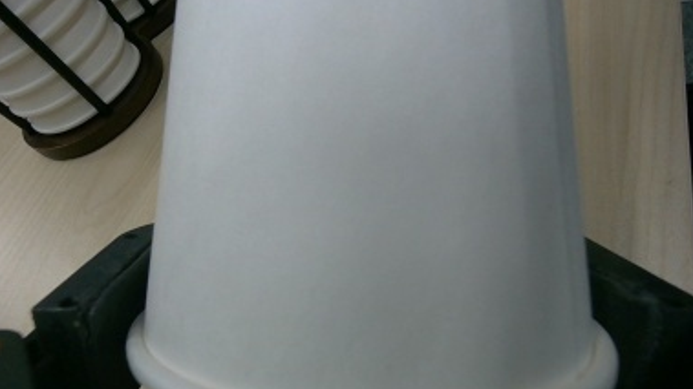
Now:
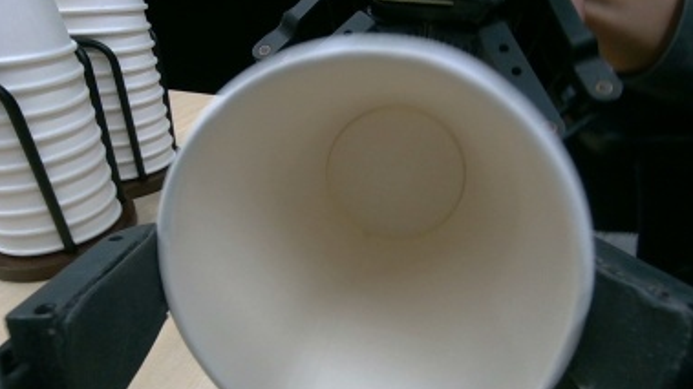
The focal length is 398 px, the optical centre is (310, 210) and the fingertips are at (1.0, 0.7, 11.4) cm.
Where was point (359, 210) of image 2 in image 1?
out of view
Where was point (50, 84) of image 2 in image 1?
out of view
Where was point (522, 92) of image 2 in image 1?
out of view
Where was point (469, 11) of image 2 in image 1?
out of view
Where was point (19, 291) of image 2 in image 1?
[80, 166]
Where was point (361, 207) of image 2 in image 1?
out of view
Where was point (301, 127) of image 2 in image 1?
out of view
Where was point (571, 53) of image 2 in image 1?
out of view
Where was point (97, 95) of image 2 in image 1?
out of view
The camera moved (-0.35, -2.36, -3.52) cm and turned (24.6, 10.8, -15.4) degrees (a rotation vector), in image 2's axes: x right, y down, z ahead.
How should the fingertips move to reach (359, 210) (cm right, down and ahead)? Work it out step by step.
Match in image 1: out of view, so can't triangulate
Depth by eye: about 13.5 cm
Right of the camera = (x - centre x) * depth / focal length = (359 - 310) * 13.5 / 398 = 1.7 cm
Down from the camera = (y - centre y) * depth / focal length = (210 - 210) * 13.5 / 398 = 0.0 cm
From the fingertips = (right, down, depth) - fingertips = (1.7, 0.0, 13.5) - (1.0, 0.7, 11.4) = (0.7, -0.7, 2.1) cm
Between the fingers? no
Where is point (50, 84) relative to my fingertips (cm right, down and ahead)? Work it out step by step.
Match in image 1: out of view, so can't triangulate
Depth by eye: about 22.3 cm
Right of the camera: about -14.8 cm
Down from the camera: about -7.1 cm
From the fingertips = (right, down, depth) - fingertips = (-14.8, -7.1, 22.3) - (1.0, 0.7, 11.4) = (-15.8, -7.8, 10.9) cm
Between the fingers? no
